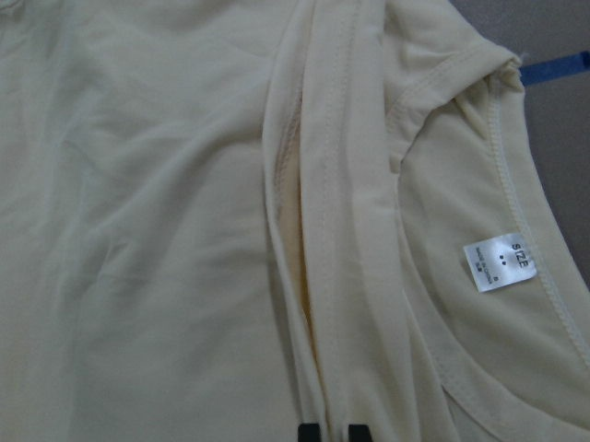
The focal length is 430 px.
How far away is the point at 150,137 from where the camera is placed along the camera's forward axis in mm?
241

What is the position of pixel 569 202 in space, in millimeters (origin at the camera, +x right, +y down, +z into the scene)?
(119, -8, 185)

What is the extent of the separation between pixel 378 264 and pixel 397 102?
84 mm

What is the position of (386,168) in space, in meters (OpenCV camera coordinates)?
(0.042, -0.024, 0.196)

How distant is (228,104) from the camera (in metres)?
0.234

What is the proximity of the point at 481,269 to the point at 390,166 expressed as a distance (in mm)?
62

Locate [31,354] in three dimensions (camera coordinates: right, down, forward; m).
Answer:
(-0.137, 0.070, 0.221)

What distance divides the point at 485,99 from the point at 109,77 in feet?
0.696

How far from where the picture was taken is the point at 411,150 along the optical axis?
0.205 metres

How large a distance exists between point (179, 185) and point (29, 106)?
4.81 inches

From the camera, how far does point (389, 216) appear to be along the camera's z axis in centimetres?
18.8

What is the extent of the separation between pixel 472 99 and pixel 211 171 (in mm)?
135

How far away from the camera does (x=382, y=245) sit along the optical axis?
18.3 centimetres

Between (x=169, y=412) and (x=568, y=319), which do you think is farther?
(x=169, y=412)

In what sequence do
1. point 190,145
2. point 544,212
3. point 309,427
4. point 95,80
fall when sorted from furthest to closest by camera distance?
point 95,80, point 190,145, point 544,212, point 309,427

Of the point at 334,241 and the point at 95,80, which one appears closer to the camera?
the point at 334,241

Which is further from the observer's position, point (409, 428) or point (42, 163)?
point (42, 163)

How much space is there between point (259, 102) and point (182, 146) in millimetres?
49

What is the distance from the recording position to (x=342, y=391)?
0.168m

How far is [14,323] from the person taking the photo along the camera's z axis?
0.227 metres

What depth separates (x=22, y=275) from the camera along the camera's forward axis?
0.234 m

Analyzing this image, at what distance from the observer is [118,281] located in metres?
0.222

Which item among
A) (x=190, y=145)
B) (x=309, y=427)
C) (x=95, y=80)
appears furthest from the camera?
(x=95, y=80)
